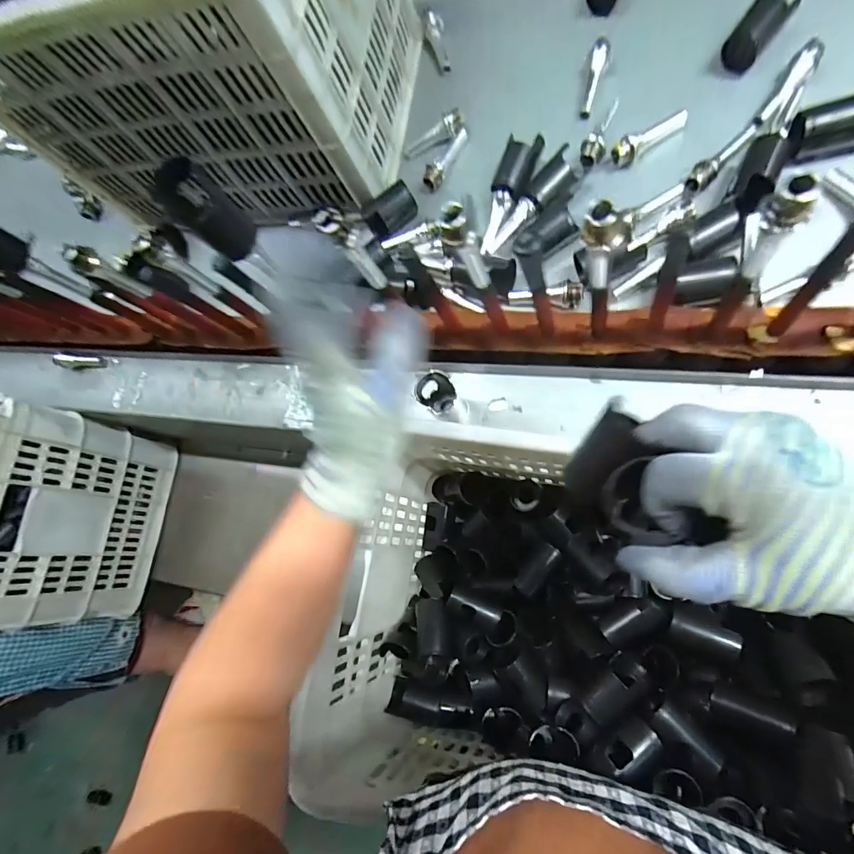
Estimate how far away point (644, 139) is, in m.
0.452
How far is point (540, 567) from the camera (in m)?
0.498
